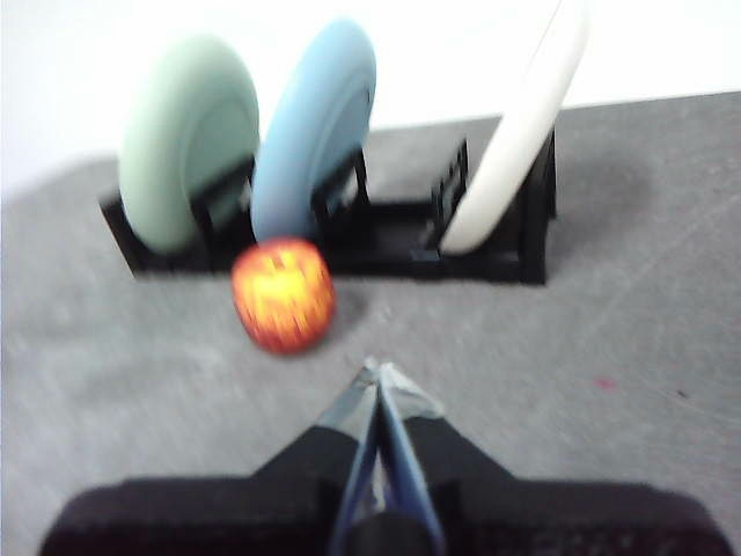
From this vantage point, how far off is the green plate @ (186, 139) (cm)? Answer in JSON.
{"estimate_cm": 42.2}
What's the actual width across the apple @ (284, 295) (cm)? Answer in JSON.
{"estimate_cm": 6.7}
Given the rack @ (394, 238) and the apple @ (284, 295), return the one farther from the camera. Answer in JSON.
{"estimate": "rack"}
